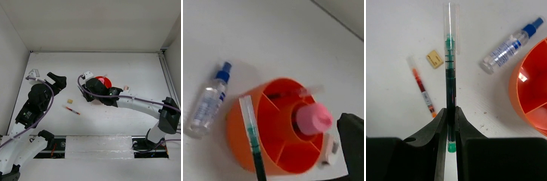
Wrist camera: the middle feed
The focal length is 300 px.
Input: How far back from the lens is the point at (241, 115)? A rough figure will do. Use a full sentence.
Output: As far as I can tell, the point at (241, 115) is 17 inches from the camera.
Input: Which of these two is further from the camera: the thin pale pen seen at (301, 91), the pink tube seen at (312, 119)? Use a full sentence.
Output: Of the thin pale pen seen at (301, 91) and the pink tube seen at (312, 119), the more remote from the camera is the thin pale pen.
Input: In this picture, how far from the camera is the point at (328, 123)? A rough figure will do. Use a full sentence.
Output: The point at (328, 123) lies at roughly 16 inches from the camera.
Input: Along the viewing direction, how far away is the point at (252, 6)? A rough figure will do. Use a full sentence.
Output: The distance between the lens and the point at (252, 6) is 23 inches.
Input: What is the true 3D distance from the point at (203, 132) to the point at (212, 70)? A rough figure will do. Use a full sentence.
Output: The 3D distance between the point at (203, 132) and the point at (212, 70) comes to 4 inches.
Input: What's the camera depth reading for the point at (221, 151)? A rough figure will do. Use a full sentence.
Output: From where the picture was taken, the point at (221, 151) is about 18 inches away.
